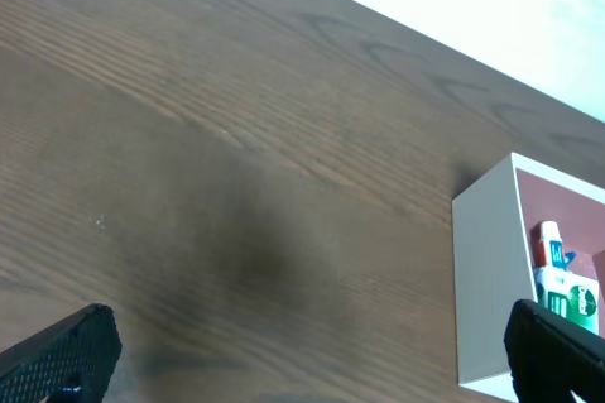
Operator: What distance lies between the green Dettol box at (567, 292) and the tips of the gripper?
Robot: 14.7 in
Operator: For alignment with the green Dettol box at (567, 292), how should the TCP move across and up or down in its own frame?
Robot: right 9.5 in and down 7.3 in
